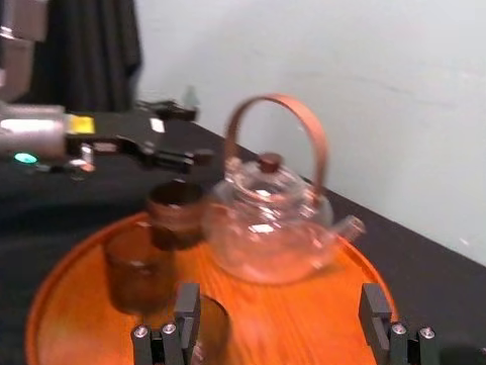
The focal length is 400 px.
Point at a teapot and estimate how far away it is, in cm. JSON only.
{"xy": [270, 231], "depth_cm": 39.2}
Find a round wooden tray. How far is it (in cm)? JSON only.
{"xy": [297, 329], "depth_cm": 35.9}
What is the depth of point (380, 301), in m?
0.167
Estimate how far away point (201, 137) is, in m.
0.834
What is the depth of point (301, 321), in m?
0.369
